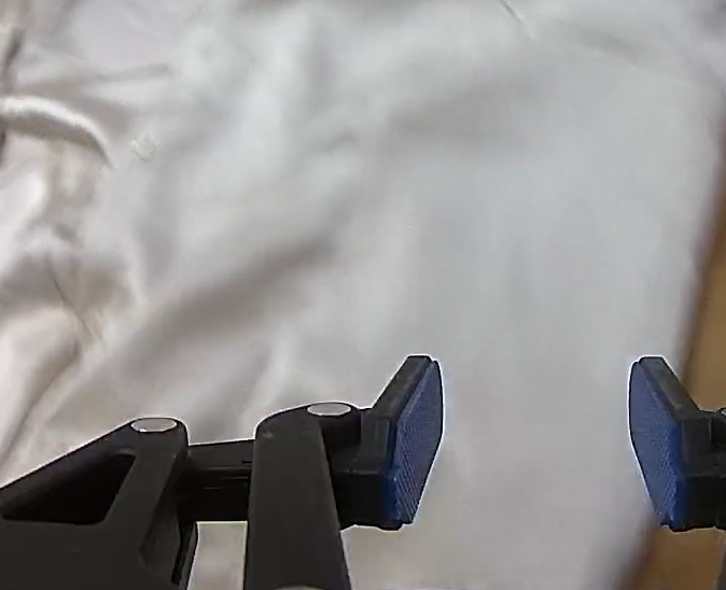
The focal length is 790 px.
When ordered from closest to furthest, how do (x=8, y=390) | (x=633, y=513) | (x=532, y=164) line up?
(x=633, y=513) → (x=532, y=164) → (x=8, y=390)

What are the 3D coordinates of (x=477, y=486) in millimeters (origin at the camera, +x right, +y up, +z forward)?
(34, -60, 246)

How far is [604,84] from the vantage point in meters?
0.288

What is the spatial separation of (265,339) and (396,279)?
0.055 meters

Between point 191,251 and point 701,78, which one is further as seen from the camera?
point 191,251

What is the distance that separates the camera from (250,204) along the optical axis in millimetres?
338

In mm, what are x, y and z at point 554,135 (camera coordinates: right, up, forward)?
(71, 59, 289)

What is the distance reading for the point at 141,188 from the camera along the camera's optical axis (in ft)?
1.238

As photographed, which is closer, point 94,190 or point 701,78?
point 701,78

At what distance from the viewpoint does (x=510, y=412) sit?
253 millimetres

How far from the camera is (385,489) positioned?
0.091 meters

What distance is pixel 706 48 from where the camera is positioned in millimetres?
270

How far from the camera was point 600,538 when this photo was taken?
232 mm

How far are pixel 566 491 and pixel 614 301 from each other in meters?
0.065

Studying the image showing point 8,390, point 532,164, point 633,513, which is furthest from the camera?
point 8,390

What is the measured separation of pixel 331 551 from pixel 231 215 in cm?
28.1

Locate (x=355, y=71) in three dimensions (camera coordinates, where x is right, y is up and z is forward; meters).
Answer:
(-0.005, 0.098, 0.346)

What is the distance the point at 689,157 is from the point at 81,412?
0.267m

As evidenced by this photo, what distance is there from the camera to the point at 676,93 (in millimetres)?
272

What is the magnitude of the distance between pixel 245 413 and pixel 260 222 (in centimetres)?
8.3

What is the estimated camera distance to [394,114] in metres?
0.325

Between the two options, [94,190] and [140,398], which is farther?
[94,190]

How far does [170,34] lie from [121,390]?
21.3cm
